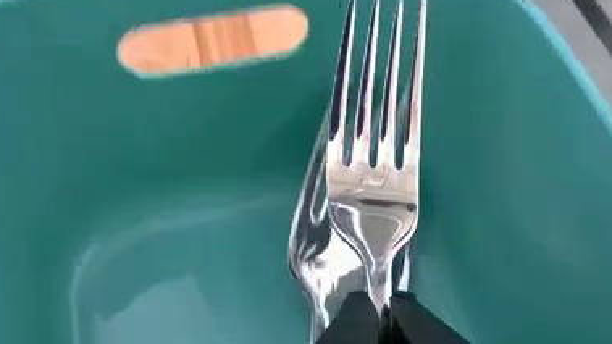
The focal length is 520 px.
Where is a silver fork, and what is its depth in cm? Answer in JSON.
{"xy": [370, 188], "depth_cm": 11.6}
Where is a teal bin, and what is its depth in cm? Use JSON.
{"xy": [91, 183], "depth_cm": 14.6}
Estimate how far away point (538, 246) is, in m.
0.13
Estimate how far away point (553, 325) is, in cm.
12.7
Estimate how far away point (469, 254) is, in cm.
15.4
